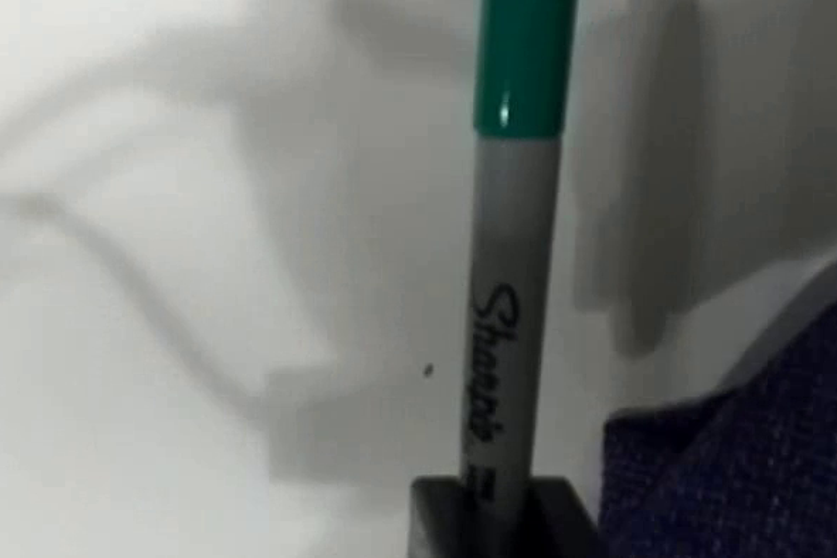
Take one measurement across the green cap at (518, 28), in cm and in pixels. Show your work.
Real size ≈ 1.2 cm
Opposite edges: (479, 25), (570, 32)
Size in the image = √((570 − 479)² + (32 − 25)²) = 91 px
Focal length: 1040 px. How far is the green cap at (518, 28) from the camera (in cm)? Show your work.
Depth = focal length × real size ÷ size in the image = 1040 × 1.2 ÷ 91 = 13.7 cm
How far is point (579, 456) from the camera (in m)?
0.25
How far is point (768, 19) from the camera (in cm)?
20.7
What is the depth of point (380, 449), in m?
0.25
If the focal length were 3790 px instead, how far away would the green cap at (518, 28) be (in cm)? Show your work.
Depth = focal length × real size ÷ size in the image = 3790 × 1.2 ÷ 91 = 50.0 cm
